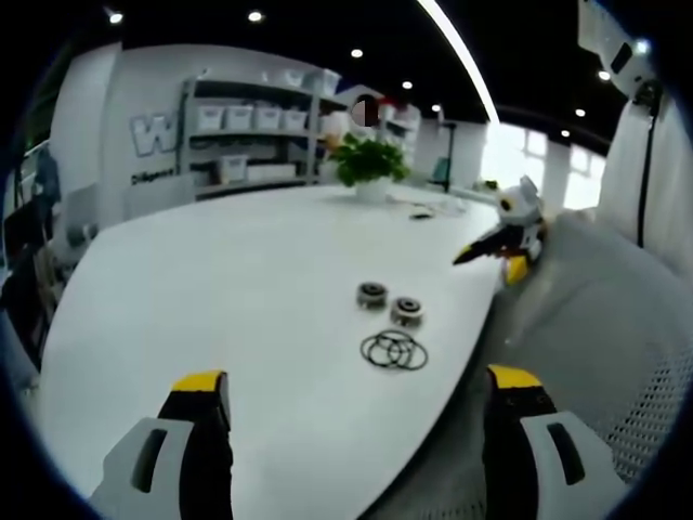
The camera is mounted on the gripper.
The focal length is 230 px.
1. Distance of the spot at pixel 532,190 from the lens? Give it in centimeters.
27.4cm
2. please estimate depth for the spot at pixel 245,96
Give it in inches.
74.6in
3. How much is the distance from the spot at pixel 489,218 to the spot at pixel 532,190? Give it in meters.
0.932m
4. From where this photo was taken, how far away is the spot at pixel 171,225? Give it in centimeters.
57.5cm
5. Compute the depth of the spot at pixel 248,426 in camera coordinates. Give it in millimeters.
134mm
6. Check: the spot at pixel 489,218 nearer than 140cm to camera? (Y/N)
Y
